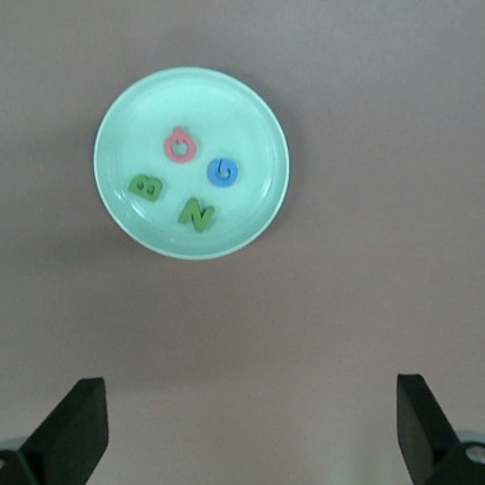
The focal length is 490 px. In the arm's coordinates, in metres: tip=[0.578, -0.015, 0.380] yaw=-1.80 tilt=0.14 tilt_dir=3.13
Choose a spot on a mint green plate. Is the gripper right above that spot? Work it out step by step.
Mint green plate: pixel (248, 125)
Going straight down, the gripper lands at: (259, 172)
Error right in the image ≈ -0.010 m
Error up in the image ≈ 0.050 m
Image right, in the arm's axes = (cos(yaw), sin(yaw)) = (cos(-1.80), sin(-1.80)) = (-0.227, -0.974)
Image up, in the arm's axes = (-sin(yaw), cos(yaw)) = (0.974, -0.227)
Move = error right × image right + error up × image up = -0.010 × (-0.227, -0.974) + 0.050 × (0.974, -0.227) = (0.051, -0.002) m
Target = tip + move = (0.578, -0.015) + (0.051, -0.002) = (0.629, -0.017) m
Length of the move = √(0.051² + (-0.002)²) = 0.051 m
Lined up (within 0.02 m)? 0.051 ≥ 0.02, so no
